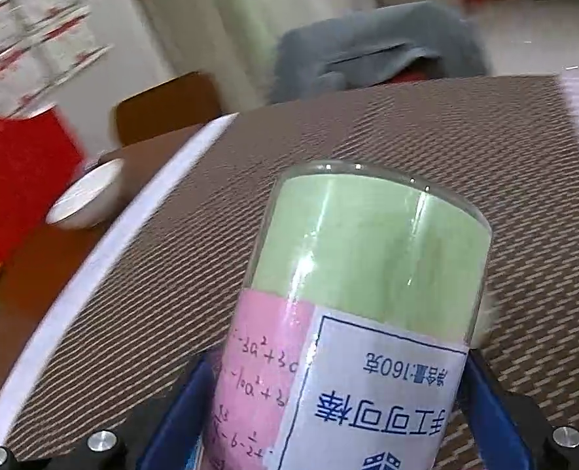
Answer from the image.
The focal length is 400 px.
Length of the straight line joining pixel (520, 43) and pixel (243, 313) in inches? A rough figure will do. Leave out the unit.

123

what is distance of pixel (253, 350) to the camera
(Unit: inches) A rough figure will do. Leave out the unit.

4

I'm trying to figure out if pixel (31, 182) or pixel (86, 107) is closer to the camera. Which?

pixel (31, 182)

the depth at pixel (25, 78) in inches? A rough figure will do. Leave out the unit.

40

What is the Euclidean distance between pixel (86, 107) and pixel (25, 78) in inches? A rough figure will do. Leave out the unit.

11

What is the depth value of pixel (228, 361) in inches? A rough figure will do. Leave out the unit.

4

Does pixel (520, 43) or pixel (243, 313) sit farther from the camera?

pixel (520, 43)

